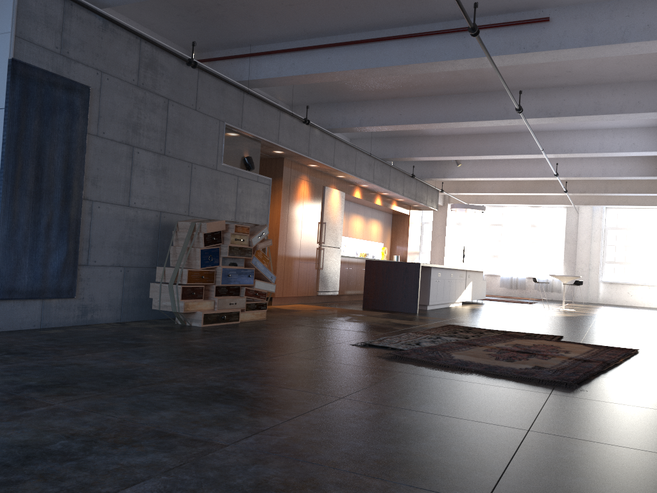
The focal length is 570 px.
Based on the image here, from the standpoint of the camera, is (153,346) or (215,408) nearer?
(215,408)

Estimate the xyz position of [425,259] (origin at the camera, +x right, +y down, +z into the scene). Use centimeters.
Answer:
(321, 3, 2517)

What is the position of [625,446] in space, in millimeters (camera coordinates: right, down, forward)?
(1359, 932, 2825)

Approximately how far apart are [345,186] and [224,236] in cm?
600

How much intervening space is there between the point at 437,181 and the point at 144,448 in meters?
17.5

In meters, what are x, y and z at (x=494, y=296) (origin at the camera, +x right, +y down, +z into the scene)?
(5.63, 1.48, 22.48)

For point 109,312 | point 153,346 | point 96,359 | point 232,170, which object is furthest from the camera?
point 232,170

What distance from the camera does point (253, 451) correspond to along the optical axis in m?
2.39

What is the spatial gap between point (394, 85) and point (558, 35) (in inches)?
143

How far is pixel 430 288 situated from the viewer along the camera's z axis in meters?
11.9

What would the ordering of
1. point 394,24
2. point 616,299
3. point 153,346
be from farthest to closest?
point 616,299, point 394,24, point 153,346

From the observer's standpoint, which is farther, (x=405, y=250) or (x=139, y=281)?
(x=405, y=250)

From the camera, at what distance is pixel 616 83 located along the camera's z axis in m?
8.96

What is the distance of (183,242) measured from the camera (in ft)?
22.5

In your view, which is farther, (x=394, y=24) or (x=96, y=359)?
(x=394, y=24)

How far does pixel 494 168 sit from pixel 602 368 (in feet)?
36.1

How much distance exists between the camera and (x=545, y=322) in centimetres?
1057

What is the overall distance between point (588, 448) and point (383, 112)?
8.70 metres

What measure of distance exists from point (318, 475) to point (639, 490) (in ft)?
4.15

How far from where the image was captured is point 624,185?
16.7m

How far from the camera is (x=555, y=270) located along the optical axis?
22637mm

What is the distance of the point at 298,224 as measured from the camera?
1098 centimetres

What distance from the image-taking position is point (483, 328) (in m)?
8.38
